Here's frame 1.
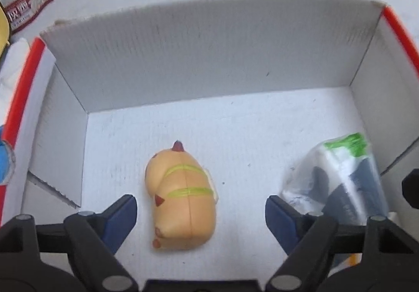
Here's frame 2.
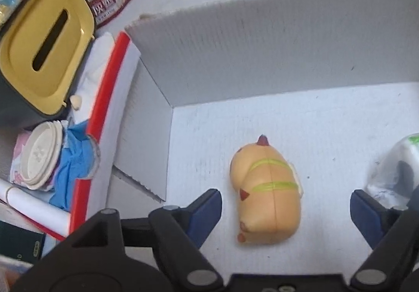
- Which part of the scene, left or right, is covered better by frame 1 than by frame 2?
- right
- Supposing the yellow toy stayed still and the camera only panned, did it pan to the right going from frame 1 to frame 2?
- no
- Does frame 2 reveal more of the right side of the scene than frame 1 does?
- no
